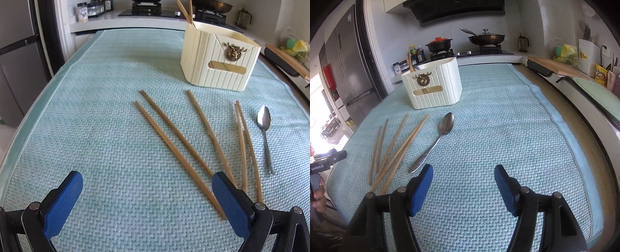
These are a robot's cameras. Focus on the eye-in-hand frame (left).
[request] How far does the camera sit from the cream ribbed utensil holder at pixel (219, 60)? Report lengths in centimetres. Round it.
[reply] 28cm
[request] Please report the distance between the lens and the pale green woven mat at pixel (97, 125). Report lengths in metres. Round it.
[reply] 0.24m
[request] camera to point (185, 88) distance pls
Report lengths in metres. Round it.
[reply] 0.32m
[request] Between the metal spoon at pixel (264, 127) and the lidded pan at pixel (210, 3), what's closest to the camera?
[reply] the metal spoon
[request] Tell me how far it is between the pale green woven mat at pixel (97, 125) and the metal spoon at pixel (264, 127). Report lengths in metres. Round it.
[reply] 0.31m
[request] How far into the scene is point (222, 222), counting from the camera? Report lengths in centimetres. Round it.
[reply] 15cm
